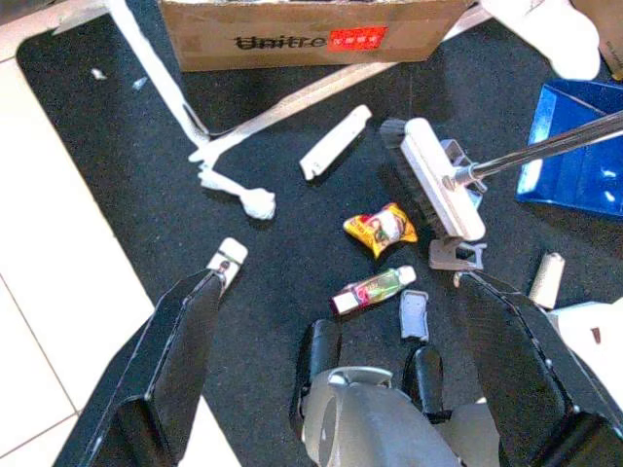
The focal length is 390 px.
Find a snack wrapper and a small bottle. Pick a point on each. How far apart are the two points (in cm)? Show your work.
Snack wrapper: at (380, 226), depth ≈ 67.8 cm
Small bottle: at (374, 288), depth ≈ 68.8 cm
Gap in the image plane ≈ 10.9 cm
Depth gap = 68.8 − 67.8 = 1.0 cm
Straight-line distance = √(gap in the image plane² + depth gap²) = √(10.9² + 1.0²) = 10.9 cm
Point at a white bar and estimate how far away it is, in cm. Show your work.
Location: (334, 142)
Opposite edges: (303, 174), (368, 109)
Apparent size = √((368 − 303)² + (174 − 109)²) = 92 px
Real size ≈ 17.3 cm
Distance = focal length × real size / apparent size = 390 × 17.3 / 92 = 73.3 cm
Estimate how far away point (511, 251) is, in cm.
76.2
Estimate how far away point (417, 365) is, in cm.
69.8
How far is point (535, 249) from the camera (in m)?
0.771
